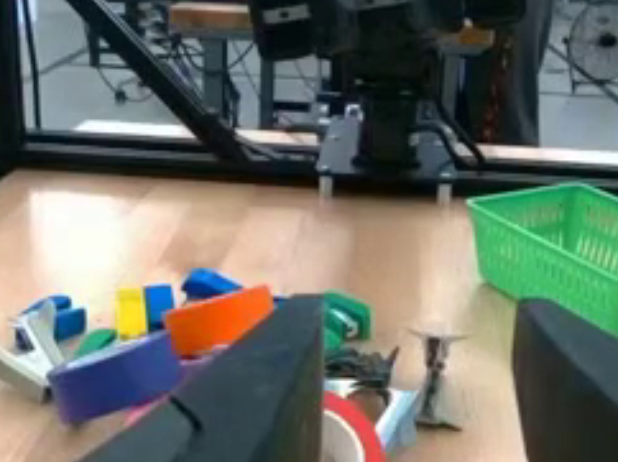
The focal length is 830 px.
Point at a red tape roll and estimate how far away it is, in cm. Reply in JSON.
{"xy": [351, 447], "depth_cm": 34.7}
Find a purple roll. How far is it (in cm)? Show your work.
Location: (118, 376)
Edges: (54, 398), (178, 357)
Apparent span = sqrt((178 - 54)**2 + (398 - 357)**2) = 131 px
True span ~ 5.8 cm
Distance = focal length * true span / apparent span = 830 * 5.8 / 131 = 36.7 cm
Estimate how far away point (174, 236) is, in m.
0.64
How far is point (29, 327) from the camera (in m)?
0.45
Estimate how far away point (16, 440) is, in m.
0.39
